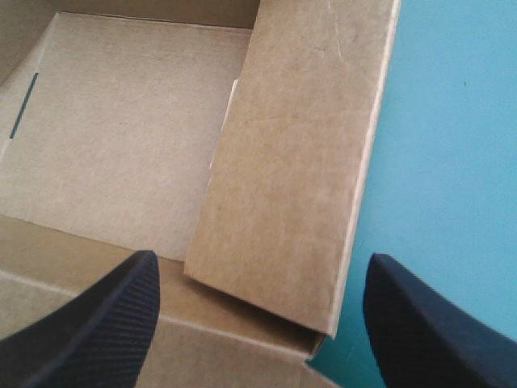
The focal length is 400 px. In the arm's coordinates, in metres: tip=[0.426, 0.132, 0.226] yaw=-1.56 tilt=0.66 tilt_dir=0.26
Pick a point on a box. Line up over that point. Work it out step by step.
Box: at (122, 145)
Spot straight below the gripper: (299, 284)
Offset right in the image: about -0.136 m
Offset up in the image: about 0.102 m
Image right, in the arm's axes = (cos(yaw), sin(yaw)) = (cos(-1.56), sin(-1.56)) = (0.011, -1.000)
Image up, in the arm's axes = (-sin(yaw), cos(yaw)) = (1.000, 0.011)
Move = offset right * image right + offset up * image up = -0.136 * (0.011, -1.000) + 0.102 * (1.000, 0.011) = (0.101, 0.137) m
Target = tip + move = (0.426, 0.132) + (0.101, 0.137) = (0.527, 0.269) m
Length of the move = sqrt(0.101^2 + 0.137^2) = 0.170 m
Already lined up (within 0.02 m)? 0.170 >= 0.02, so no
